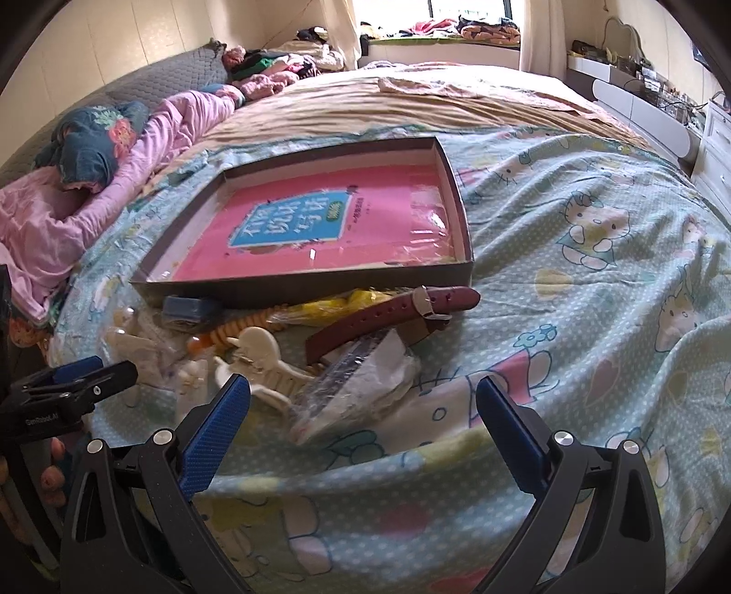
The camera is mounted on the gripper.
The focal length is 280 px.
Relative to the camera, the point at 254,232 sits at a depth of 27.2 centimetres.
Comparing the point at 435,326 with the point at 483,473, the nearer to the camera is the point at 483,473.
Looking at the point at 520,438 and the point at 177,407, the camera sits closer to the point at 520,438.
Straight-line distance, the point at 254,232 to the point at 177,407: 18.9 centimetres.
